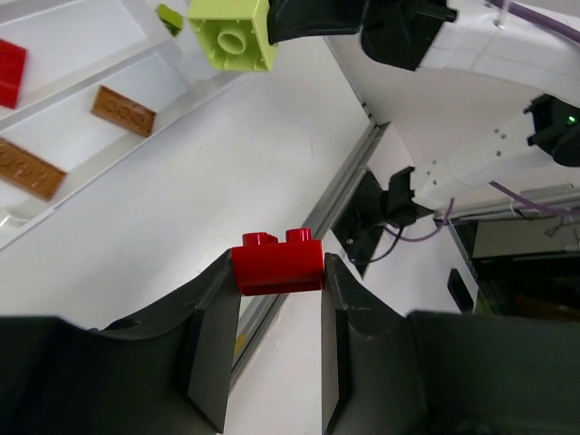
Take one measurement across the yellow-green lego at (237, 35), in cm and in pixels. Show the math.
Actual span ≈ 3.4 cm
Edges: (197, 35), (267, 35)
Span in pixels = 267 - 197 = 70 px
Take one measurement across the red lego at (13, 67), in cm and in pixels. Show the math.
Actual span ≈ 5.8 cm
Edges: (13, 44), (13, 108)
Span in pixels = 108 - 44 = 64 px
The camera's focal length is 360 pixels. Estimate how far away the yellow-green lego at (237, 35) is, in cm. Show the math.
Distance from the camera = focal length * actual span / span in pixels = 360 * 3.4 / 70 = 17.5 cm
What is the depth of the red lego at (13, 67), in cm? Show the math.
Distance from the camera = focal length * actual span / span in pixels = 360 * 5.8 / 64 = 32.6 cm
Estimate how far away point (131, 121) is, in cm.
40.0
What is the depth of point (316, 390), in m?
0.539
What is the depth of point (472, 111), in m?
0.754
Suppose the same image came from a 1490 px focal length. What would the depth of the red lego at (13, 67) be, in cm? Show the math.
Distance from the camera = focal length * actual span / span in pixels = 1490 * 5.8 / 64 = 135.0 cm
